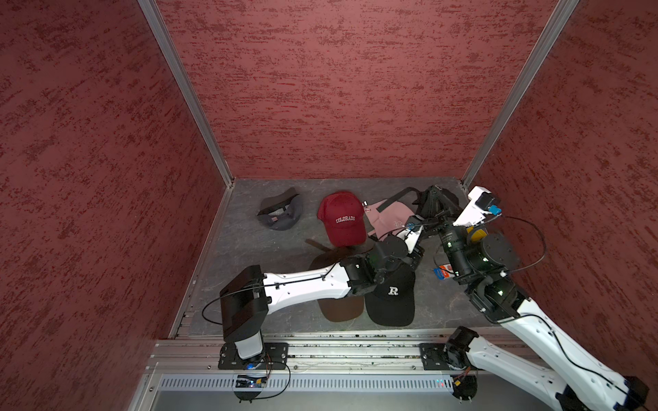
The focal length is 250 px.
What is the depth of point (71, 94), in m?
0.521
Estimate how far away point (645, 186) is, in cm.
54.4
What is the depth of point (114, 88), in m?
0.630
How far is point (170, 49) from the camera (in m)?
0.793
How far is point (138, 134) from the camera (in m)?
0.700
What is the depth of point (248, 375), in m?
0.742
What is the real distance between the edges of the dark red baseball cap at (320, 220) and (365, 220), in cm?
19.0
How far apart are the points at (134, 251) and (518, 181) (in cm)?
127.3
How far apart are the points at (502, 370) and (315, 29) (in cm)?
103.2
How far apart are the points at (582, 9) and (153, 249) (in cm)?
141.4
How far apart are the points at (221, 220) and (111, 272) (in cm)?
50.1
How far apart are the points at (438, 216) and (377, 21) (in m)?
0.612
